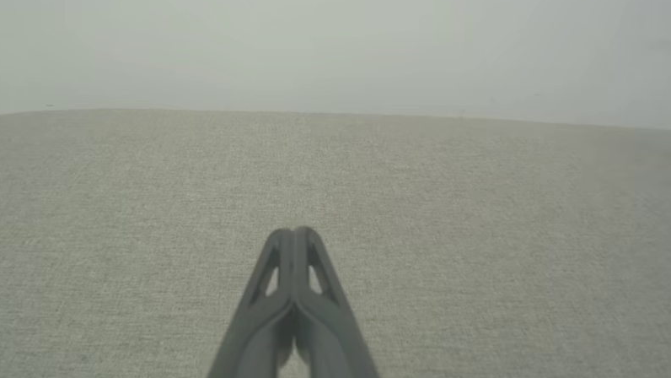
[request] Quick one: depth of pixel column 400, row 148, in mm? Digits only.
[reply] 395
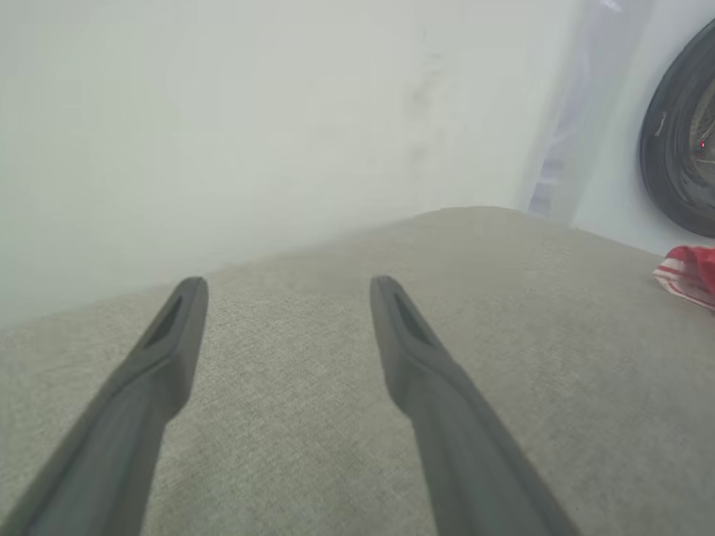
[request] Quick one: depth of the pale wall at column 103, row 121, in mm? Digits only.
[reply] 338
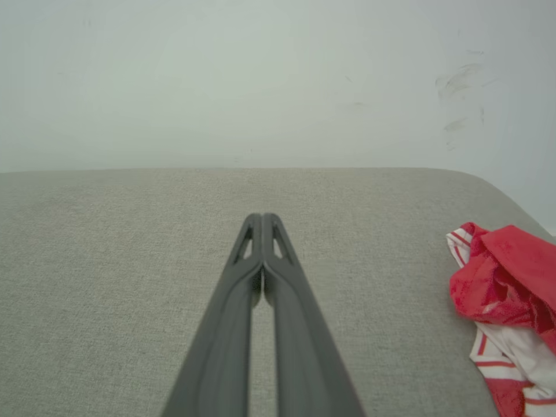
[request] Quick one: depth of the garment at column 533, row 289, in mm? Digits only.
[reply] 223
